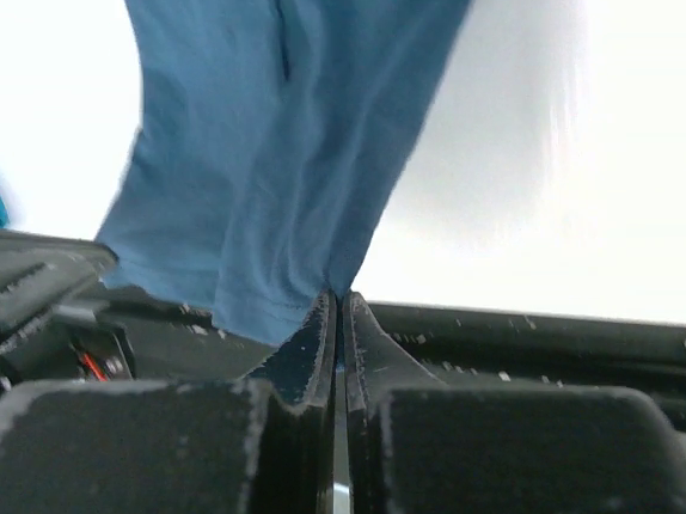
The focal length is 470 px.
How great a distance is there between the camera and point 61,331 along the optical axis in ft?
1.547

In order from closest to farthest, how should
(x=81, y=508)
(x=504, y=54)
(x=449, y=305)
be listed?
(x=81, y=508), (x=504, y=54), (x=449, y=305)

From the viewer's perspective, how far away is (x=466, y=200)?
0.745ft

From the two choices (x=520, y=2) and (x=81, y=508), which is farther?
(x=520, y=2)

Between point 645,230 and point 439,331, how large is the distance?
0.117m

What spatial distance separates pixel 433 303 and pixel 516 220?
6.7cm

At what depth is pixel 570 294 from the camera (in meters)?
0.220

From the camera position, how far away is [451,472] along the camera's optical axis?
3.1cm

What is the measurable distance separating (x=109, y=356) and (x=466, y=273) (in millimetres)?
382

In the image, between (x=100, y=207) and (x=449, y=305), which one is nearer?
(x=449, y=305)

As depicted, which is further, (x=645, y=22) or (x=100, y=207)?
(x=100, y=207)

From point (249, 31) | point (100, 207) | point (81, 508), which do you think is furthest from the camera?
point (100, 207)

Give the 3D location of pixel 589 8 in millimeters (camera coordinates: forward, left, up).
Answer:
(173, -94, 94)

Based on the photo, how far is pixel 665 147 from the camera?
178mm

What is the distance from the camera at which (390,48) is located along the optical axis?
0.196 m

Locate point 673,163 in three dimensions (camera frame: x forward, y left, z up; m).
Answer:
(0.179, -0.129, 0.037)

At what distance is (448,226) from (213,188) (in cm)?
14.5

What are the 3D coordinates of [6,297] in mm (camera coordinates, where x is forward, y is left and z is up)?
(253, 184, -22)

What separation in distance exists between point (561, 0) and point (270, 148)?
0.480 ft

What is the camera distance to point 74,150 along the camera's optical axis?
1.206 ft

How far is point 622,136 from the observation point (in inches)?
7.26

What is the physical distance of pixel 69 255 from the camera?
264mm

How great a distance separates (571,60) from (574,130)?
2.8cm
